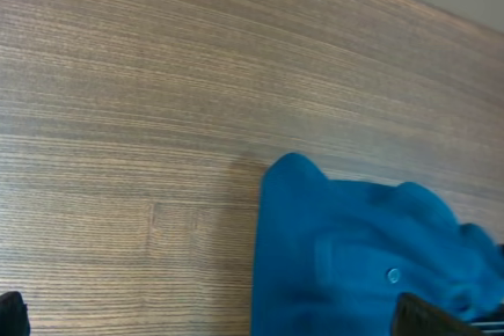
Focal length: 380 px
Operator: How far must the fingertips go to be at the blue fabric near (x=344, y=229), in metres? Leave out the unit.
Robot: 0.257
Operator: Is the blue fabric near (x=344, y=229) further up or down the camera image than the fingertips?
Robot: up
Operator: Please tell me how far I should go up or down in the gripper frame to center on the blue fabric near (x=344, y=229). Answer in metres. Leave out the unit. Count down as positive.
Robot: 0.111
